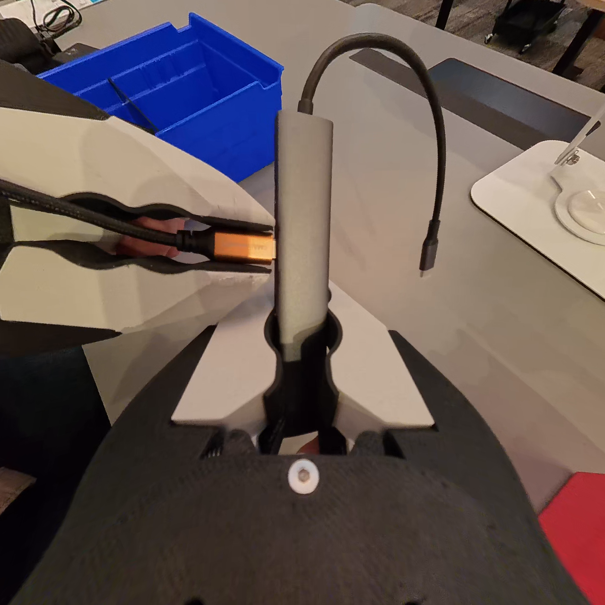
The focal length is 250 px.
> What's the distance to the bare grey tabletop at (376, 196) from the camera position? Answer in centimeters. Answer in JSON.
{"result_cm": 32.4}
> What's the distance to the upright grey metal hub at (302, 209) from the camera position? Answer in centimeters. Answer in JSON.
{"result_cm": 9.1}
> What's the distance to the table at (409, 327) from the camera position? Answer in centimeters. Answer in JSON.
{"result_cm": 25.1}
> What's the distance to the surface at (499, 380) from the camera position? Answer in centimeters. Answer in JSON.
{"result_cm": 22.5}
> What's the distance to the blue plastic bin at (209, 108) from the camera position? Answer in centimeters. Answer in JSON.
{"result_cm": 25.1}
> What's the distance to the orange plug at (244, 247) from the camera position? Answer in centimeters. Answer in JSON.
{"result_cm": 8.7}
